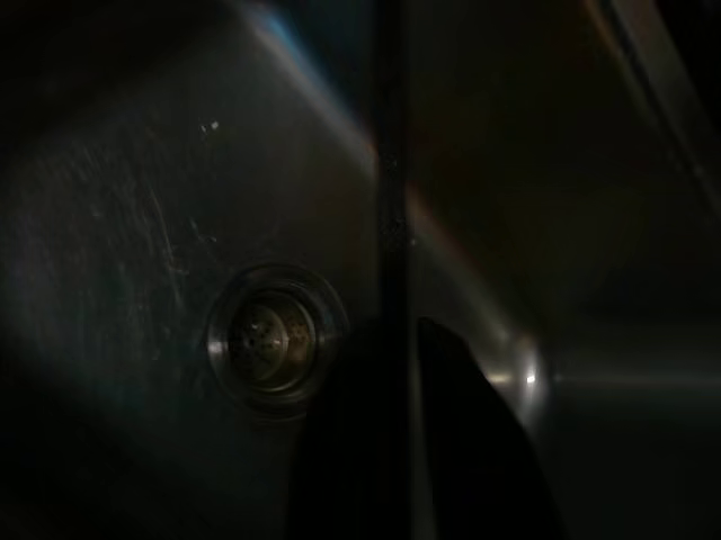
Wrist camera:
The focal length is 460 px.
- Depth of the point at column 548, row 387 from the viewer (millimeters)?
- 379 millimeters
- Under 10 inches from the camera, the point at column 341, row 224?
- no
